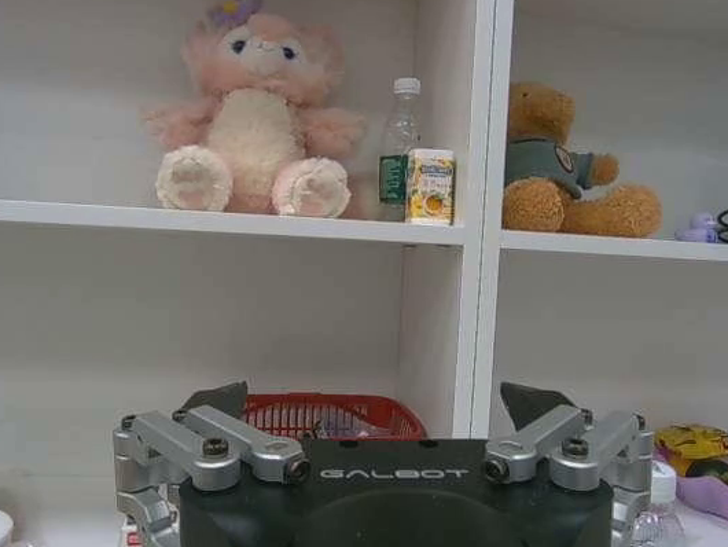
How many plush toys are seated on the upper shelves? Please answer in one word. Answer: Two
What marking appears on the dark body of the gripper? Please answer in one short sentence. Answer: The word "GALBOT" is printed on it in light lettering.
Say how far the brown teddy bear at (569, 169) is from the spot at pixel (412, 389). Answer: About 13.4 in
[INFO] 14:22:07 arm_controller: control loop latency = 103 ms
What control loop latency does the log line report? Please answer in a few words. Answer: 103 ms
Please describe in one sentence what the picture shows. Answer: The picture shows a robotic gripper in front of white shelves holding stuffed animals, a bottle, a small yellow and white container, a red basket and other items.
